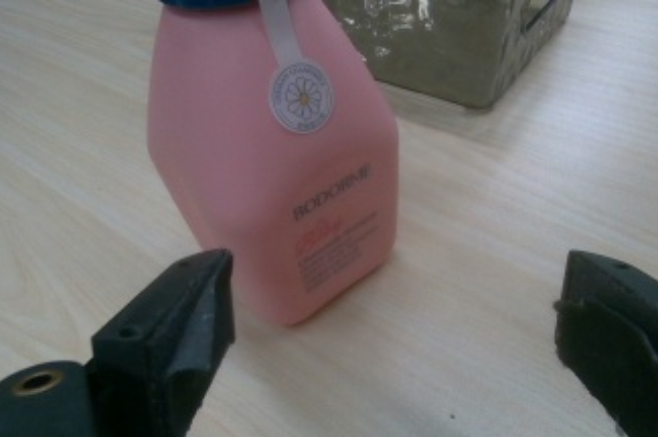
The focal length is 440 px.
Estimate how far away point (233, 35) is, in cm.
10.2
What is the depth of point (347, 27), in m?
0.26
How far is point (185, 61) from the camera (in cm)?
10.7
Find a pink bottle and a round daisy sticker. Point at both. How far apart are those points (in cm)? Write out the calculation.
Pink bottle: pixel (274, 136), depth ≈ 11.3 cm
Round daisy sticker: pixel (302, 92), depth ≈ 11.2 cm
Offset across the image ≈ 1.3 cm
Depth offset = 11.3 - 11.2 = 0.1 cm
Straight-line distance = √(offset across the image² + depth offset²) = √(1.3² + 0.1²) = 1.3 cm
